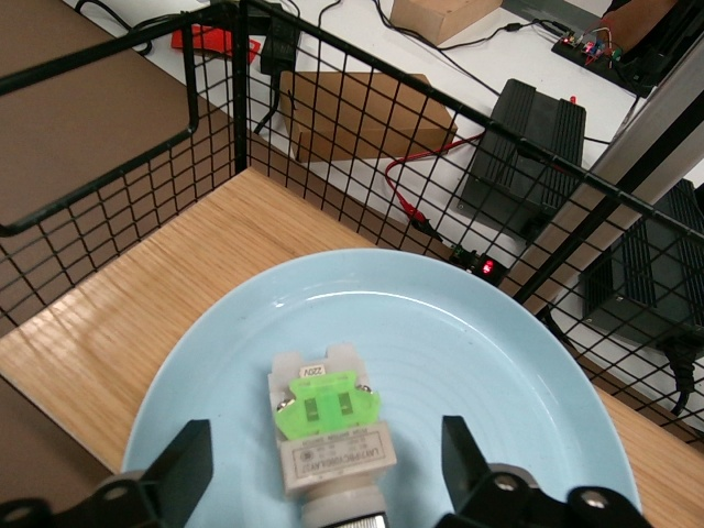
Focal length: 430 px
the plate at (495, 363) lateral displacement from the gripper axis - Right: 0.075 meters.
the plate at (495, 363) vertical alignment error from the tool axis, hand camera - Up: 0.015 meters.
